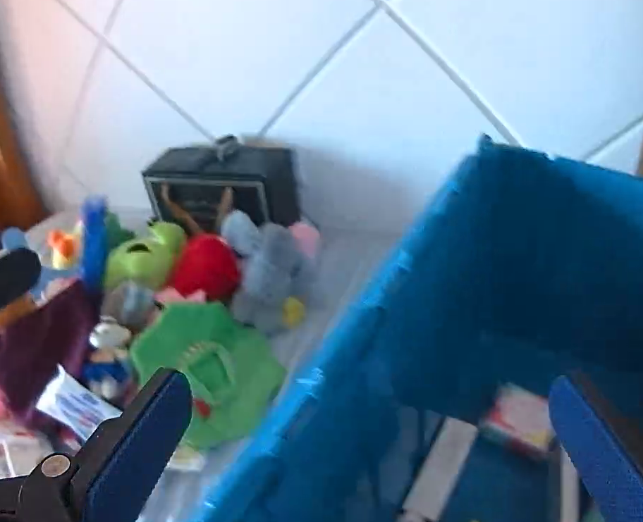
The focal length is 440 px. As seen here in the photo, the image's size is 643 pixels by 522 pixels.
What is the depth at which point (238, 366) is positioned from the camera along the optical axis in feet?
1.824

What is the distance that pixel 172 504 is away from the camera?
17.26 inches

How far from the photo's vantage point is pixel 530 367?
483 mm

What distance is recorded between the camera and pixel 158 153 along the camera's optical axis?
771 millimetres

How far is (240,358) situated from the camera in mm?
562

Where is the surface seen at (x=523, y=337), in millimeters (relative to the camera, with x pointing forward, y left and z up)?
(515, -259, -102)

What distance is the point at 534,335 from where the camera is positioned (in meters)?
0.503

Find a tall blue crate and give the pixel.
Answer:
(556, 272)

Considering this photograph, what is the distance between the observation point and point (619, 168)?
1.727 ft

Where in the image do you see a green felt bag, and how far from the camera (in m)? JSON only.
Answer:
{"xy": [211, 370], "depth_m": 0.534}

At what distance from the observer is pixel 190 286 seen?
0.570 m

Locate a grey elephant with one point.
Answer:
(274, 275)
